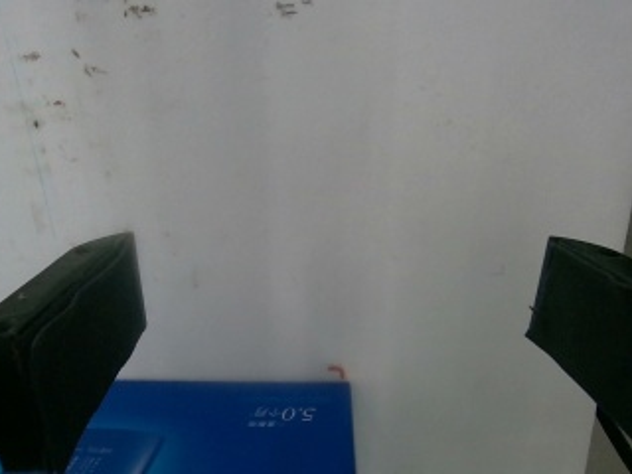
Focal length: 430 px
Locate the box with one point. -> <218, 423>
